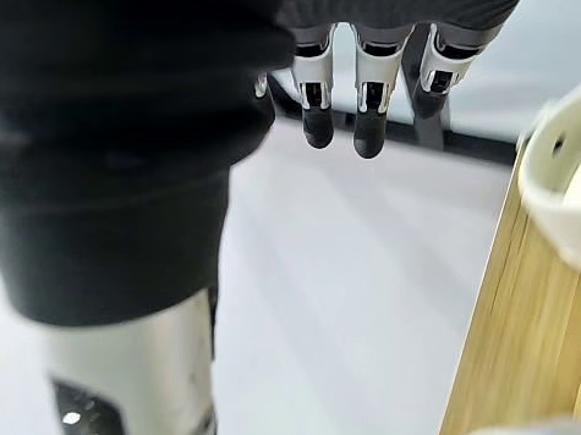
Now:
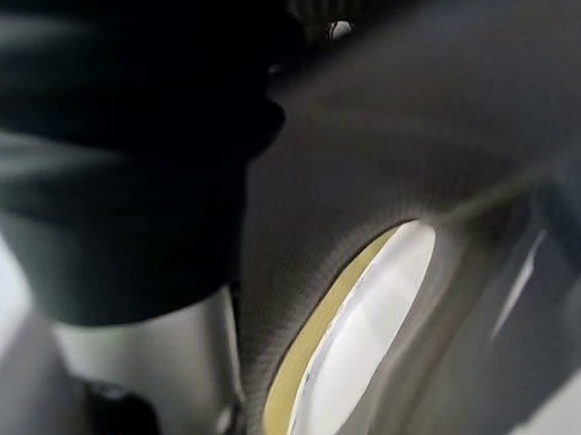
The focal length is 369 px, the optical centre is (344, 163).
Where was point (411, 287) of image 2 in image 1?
out of view
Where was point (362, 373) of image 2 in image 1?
out of view
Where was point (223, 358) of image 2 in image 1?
on the gripper
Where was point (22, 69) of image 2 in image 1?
on the gripper
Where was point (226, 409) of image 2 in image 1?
on the gripper
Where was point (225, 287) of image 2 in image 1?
on the gripper
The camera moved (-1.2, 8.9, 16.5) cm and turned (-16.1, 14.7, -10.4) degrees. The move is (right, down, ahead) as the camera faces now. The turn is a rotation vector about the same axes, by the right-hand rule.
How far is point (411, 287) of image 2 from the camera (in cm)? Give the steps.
In image 1: out of view, so can't triangulate
Estimated depth ≈ 11.3 cm
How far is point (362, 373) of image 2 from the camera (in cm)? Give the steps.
In image 1: out of view, so can't triangulate
Estimated depth ≈ 11.3 cm
